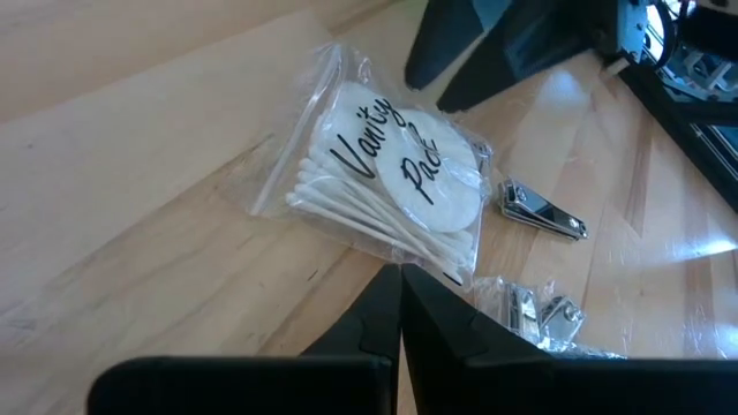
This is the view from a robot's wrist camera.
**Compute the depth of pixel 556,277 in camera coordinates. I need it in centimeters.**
20.8 cm.

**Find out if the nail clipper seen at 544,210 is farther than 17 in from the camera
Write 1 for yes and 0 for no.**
0

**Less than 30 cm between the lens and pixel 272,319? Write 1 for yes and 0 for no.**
1

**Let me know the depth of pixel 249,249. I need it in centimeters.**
12.7 cm.

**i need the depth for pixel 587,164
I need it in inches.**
11.2 in.

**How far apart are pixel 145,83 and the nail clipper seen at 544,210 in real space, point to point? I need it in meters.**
0.205 m.

